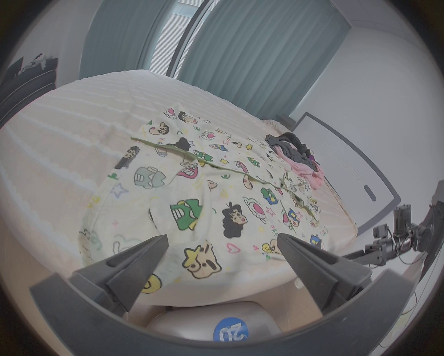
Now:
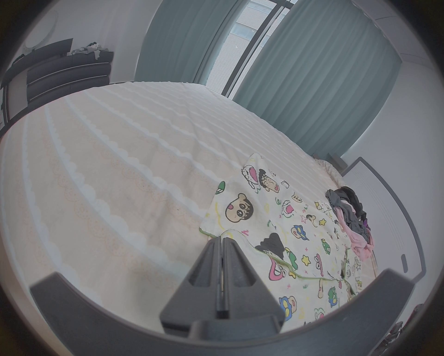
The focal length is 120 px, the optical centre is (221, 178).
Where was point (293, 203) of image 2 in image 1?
[215, 133]
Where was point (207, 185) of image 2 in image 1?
[139, 122]
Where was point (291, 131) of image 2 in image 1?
[237, 99]
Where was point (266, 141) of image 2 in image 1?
[202, 104]
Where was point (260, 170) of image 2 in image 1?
[181, 112]
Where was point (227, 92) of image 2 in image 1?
[171, 72]
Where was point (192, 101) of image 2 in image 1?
[133, 83]
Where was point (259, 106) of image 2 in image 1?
[203, 81]
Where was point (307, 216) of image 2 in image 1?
[233, 143]
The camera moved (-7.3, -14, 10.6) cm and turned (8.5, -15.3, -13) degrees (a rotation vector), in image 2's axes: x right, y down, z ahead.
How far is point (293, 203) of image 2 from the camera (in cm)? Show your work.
Match in image 1: (215, 133)
Lens distortion: too large to triangulate
Estimated depth ≈ 27.2 cm
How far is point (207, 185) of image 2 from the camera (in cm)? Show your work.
Match in image 1: (139, 122)
Lens distortion: too large to triangulate
Estimated depth ≈ 19.8 cm
